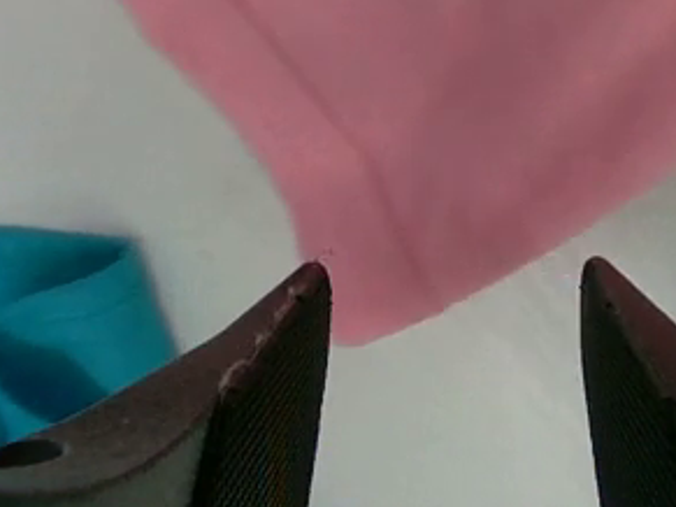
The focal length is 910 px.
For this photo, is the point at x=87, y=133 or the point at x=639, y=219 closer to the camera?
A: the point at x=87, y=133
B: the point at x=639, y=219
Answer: B
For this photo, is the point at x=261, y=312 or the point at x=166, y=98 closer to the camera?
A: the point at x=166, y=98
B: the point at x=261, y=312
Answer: B
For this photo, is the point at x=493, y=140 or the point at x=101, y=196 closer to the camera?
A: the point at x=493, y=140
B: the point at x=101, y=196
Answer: A
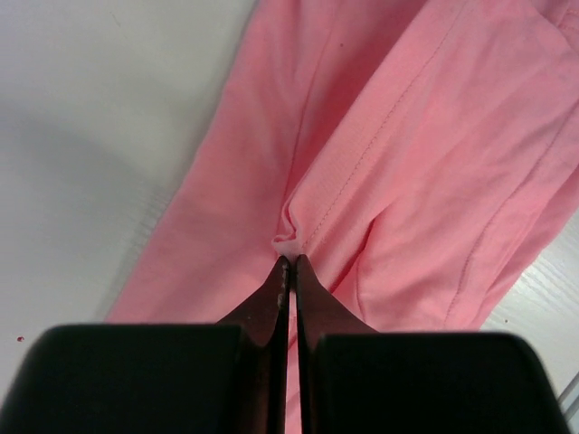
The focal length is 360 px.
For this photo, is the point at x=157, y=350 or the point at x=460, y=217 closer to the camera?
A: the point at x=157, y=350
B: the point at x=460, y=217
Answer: A
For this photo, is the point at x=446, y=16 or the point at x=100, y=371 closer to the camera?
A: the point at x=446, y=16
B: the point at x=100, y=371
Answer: B
